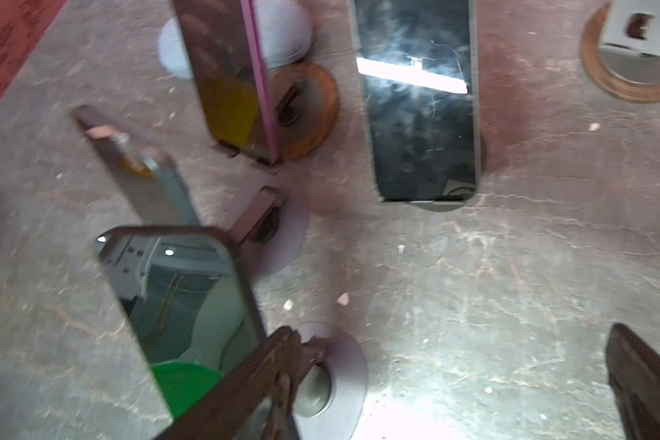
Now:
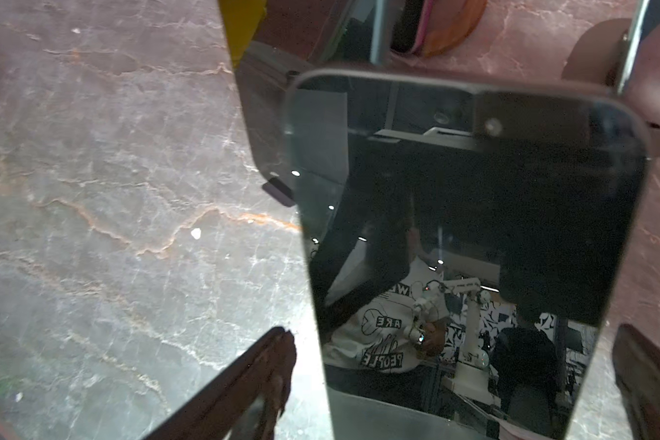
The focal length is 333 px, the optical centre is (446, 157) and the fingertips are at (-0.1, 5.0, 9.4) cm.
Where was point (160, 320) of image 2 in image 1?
[113, 388]
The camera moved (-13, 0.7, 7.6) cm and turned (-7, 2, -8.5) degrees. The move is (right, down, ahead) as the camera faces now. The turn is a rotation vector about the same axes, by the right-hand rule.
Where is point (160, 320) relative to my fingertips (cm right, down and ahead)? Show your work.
Same point in image 1: (113, 388)
Lens distortion: small
Without the rotation = (113, 388) rotated by (7, -2, 8.5) degrees = (85, 290)
Parallax in x = 85 - 160 = -75 px
Pixels from centre = 85 - 446 = -361 px
Depth = (focal length * move right - pixels from centre * move ahead) / parallax = (333 * (-13) - (-361) * 7.6) / (-75) = (-4329 - (-2743.6)) / (-75) = -1585.4 / (-75) = 21.1 cm
Right of the camera: about -18.1 cm
Down from the camera: about 9.8 cm
From the fingertips = (right, down, depth) - fingertips = (-18.1, 9.8, 21.1) - (-0.1, 5.0, 9.4) = (-18.0, 4.8, 11.7) cm
Would closing now pinch that exact spot? no
